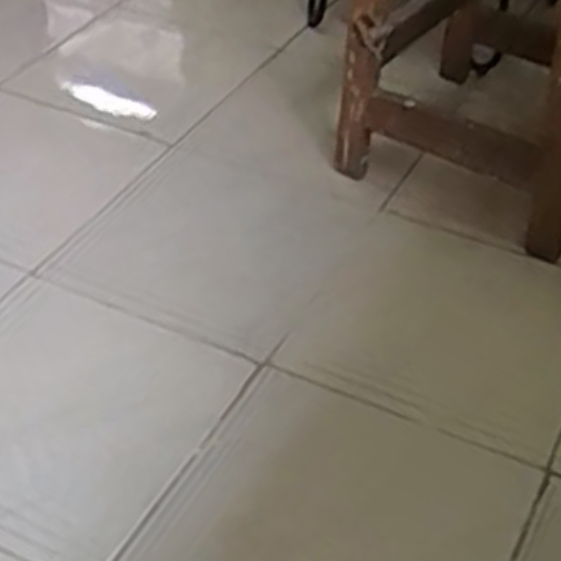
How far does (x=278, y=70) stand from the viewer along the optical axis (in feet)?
5.255

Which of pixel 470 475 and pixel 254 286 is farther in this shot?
pixel 254 286

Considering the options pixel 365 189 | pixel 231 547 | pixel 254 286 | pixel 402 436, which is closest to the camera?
pixel 231 547

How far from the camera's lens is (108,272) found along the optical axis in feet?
4.108

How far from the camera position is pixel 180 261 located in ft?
4.176

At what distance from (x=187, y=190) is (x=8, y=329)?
362 millimetres

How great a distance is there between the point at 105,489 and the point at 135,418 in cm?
9.2

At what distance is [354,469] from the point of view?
1.020 m

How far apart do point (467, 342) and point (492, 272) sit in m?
0.128

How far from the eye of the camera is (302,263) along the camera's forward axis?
1251 millimetres

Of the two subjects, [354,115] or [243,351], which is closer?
[243,351]

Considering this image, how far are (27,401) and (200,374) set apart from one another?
17.5 centimetres

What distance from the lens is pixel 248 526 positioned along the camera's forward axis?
0.960 metres

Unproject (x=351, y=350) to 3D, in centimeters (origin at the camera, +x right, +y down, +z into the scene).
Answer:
(7.7, 7.5, 113.9)

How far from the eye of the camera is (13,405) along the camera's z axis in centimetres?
105.7

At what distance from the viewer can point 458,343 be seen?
3.858 feet

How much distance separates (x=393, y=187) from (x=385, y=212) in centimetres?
4.3

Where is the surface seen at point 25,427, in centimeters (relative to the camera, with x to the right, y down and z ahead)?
(-24.7, 14.1, 103.0)

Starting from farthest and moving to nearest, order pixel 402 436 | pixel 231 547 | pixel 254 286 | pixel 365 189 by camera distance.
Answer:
1. pixel 365 189
2. pixel 254 286
3. pixel 402 436
4. pixel 231 547

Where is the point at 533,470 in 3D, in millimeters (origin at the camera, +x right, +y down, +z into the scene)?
(245, 183, 1019)

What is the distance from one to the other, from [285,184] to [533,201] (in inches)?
13.53

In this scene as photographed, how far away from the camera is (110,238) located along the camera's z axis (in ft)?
4.308

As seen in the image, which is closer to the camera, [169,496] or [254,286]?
[169,496]
